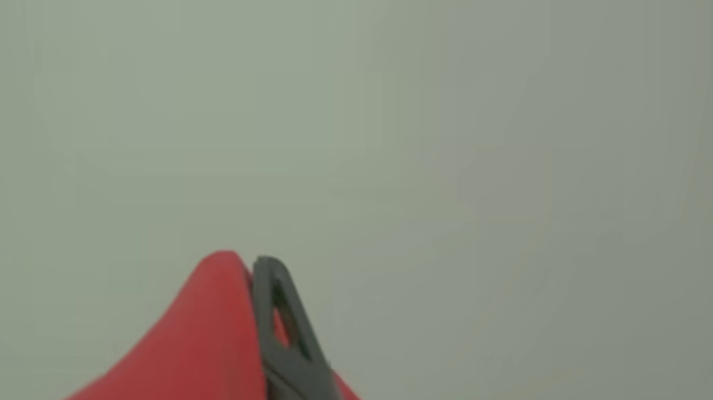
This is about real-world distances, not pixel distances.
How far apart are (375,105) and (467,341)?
237 mm

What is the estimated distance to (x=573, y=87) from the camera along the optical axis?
0.60m

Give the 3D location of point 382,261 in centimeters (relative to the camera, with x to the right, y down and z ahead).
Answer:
(2.2, 5.7, 52.8)

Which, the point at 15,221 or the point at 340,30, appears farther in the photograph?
the point at 340,30

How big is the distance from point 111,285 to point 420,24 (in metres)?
0.37

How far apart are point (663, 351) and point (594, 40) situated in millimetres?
313

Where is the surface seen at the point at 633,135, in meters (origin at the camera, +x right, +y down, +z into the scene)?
(0.270, -0.062, 0.615)

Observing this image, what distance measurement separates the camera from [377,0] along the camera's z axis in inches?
21.58

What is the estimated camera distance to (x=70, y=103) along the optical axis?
0.46 meters

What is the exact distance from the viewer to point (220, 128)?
0.50m

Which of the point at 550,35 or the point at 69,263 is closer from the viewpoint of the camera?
the point at 69,263

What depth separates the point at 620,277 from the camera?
595 millimetres

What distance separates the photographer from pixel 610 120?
609 mm

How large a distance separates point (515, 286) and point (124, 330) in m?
0.36

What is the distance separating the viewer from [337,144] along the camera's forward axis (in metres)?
0.53

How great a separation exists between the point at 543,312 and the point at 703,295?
0.581ft

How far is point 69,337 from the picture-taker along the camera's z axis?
44.1 cm

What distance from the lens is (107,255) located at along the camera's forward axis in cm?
45.8

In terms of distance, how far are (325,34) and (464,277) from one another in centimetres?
26.0

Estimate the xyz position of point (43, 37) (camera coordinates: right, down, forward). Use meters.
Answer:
(-0.270, -0.143, 0.456)

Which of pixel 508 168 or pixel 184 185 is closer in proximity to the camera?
pixel 184 185
